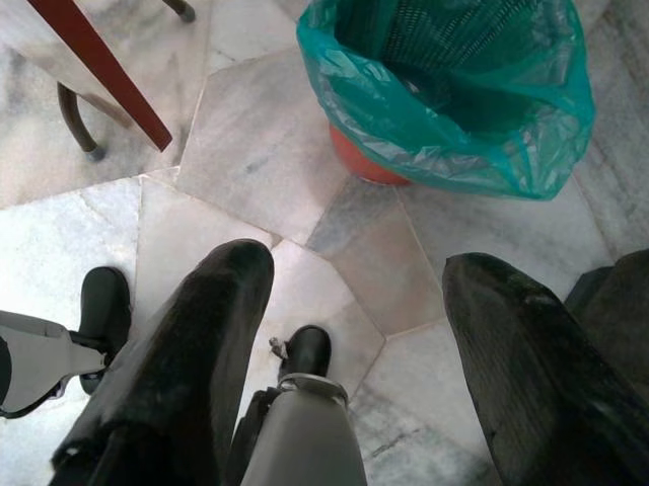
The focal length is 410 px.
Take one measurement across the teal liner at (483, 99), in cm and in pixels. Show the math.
Actual span ≈ 26.2 cm
Edge pixels: (317, 99), (592, 99)
Apparent span = 592 - 317 = 275 px
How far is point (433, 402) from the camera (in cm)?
63.7
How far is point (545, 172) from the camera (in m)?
0.384
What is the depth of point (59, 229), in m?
0.646
